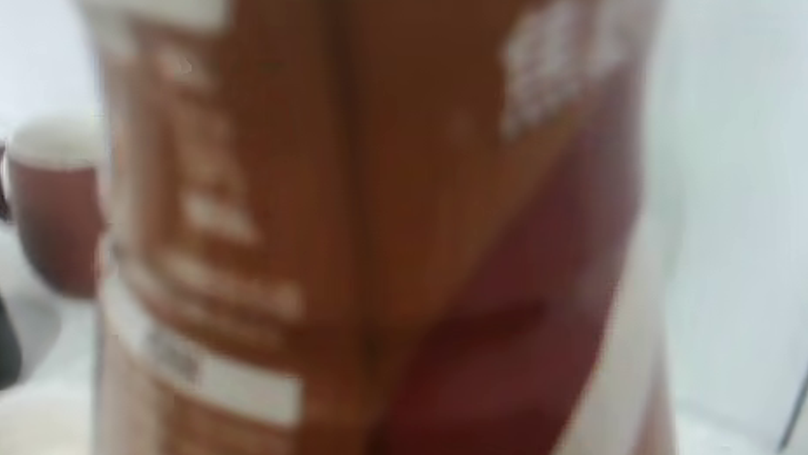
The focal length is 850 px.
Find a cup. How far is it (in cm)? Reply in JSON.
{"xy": [51, 157], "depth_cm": 52.9}
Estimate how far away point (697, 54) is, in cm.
40.8
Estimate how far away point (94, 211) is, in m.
0.53
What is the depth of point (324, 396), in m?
0.06
